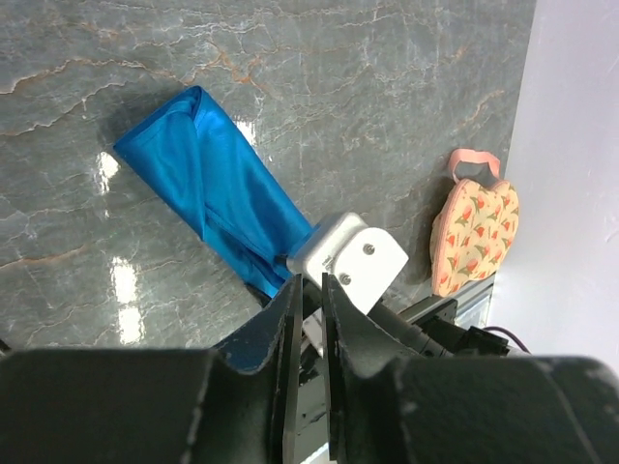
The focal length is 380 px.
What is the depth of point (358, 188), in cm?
42.5
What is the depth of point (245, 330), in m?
0.090
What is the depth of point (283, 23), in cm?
30.6
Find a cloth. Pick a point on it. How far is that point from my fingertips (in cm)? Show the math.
Where the fingertips would meet: at (310, 281), depth ~ 14.9 cm
Cloth: at (188, 150), depth ~ 24.8 cm
Forward = object depth - fingertip depth = 24.8 - 14.9 = 9.9 cm
Right of the fingertips ~ -8.2 cm
Down from the fingertips ~ -7.3 cm
Total distance = sqrt(forward**2 + right**2 + down**2) = sqrt(9.9**2 + (-8.2)**2 + (-7.3)**2) = 14.8 cm
